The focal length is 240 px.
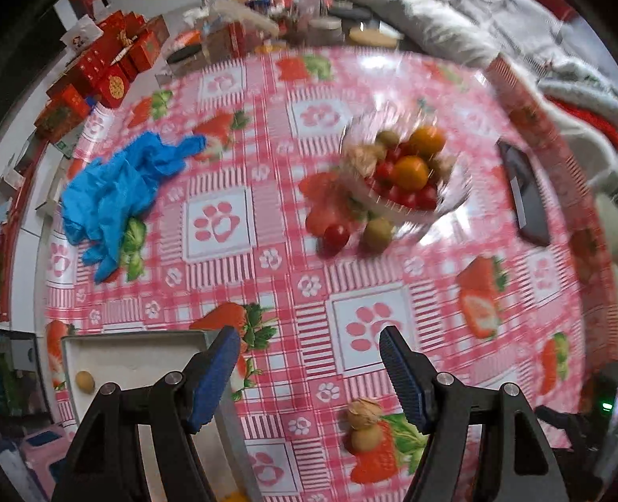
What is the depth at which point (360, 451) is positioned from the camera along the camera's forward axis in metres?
0.150

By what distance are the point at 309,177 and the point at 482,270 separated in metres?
0.207

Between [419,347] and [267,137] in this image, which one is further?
[267,137]

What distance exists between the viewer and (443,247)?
0.718 ft

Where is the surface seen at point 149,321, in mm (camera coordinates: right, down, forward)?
(-158, 68, 198)

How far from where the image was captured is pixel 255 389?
18.3cm

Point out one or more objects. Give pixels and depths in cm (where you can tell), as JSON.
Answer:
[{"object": "round tan fruit", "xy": [366, 438], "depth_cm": 15.1}, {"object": "white tray", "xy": [121, 351], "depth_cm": 18.3}, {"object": "walnut", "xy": [364, 412], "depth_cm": 15.5}, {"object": "clear glass bowl", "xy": [450, 200]}, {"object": "checked plastic tablecloth", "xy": [291, 272], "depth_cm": 21.3}, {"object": "dark phone", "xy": [523, 192]}]

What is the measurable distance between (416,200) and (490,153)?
19.7 centimetres

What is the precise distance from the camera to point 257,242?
221mm

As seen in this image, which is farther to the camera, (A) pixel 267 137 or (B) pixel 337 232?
(A) pixel 267 137

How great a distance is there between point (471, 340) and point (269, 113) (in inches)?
13.51

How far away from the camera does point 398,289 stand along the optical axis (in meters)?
0.207

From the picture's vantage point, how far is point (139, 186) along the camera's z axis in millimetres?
222

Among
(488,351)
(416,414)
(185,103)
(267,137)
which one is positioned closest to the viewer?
(416,414)

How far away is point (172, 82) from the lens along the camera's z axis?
12.10 inches

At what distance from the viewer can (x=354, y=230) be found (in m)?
0.224

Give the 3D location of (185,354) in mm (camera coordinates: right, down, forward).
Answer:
(-111, 92, 186)

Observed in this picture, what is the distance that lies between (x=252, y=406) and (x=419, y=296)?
18.0 centimetres
